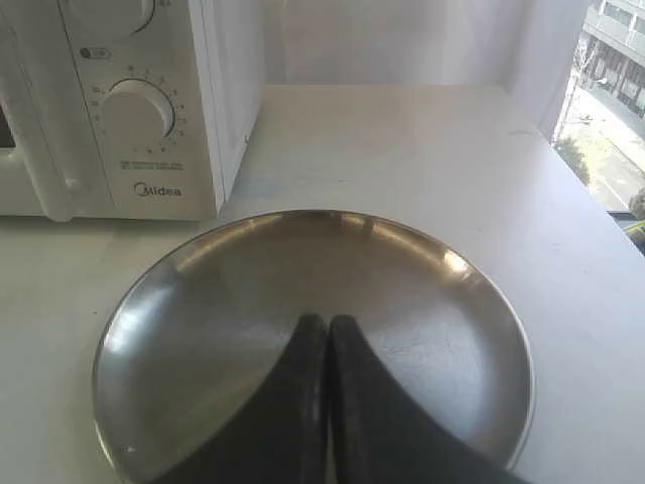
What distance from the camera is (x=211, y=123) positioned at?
0.380 metres

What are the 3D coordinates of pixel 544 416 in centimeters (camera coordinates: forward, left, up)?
(28.0, -12.5, -10.9)

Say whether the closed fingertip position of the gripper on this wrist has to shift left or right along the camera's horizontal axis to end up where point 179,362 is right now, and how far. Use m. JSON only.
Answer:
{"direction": "left", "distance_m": 0.086}

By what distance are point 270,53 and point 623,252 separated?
1.935 ft

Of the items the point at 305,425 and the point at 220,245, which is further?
the point at 220,245

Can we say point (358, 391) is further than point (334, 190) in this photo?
No

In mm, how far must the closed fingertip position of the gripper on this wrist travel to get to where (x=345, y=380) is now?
34

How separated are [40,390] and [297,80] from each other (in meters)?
0.635

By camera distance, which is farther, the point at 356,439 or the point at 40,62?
the point at 40,62

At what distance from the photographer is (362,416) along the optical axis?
7.5 cm

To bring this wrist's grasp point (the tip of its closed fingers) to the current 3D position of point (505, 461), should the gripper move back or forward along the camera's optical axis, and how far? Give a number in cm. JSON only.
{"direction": "forward", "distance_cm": 13.0}

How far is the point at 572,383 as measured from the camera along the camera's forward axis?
0.298 metres

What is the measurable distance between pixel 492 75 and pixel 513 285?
1.668 feet

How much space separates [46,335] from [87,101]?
0.525 ft

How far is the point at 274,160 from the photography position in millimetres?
529

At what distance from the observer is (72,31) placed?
0.318 m

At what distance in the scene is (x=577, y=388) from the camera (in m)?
0.295

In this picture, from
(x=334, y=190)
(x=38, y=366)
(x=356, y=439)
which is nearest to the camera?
(x=356, y=439)

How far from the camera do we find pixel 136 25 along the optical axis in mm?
312

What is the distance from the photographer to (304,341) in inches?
3.98

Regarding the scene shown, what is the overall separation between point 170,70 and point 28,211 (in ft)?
0.611

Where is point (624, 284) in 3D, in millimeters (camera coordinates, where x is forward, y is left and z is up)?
(371, -224, -47)

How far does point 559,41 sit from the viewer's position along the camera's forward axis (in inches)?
29.81

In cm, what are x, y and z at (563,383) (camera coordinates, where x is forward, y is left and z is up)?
(29.8, -14.4, -9.7)

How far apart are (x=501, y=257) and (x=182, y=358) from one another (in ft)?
0.826

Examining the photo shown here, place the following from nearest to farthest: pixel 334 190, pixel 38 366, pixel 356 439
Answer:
1. pixel 356 439
2. pixel 38 366
3. pixel 334 190

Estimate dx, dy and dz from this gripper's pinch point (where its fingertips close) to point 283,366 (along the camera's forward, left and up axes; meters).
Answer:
(-0.029, 0.008, 0.007)
